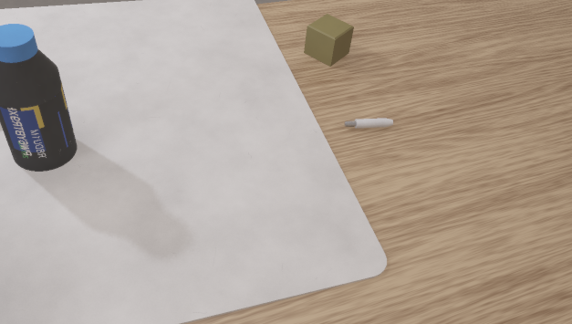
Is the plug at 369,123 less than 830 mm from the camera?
yes
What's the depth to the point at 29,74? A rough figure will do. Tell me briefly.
413 mm or so.
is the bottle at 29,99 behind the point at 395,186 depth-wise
no
